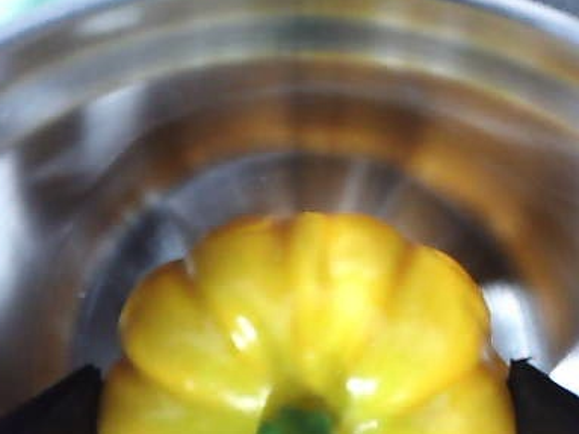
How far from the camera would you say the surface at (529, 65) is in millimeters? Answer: 82
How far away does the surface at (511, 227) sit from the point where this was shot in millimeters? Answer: 141
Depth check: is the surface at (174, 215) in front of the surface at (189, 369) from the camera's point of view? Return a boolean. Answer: false
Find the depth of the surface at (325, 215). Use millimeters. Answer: 115
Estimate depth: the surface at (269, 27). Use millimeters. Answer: 84
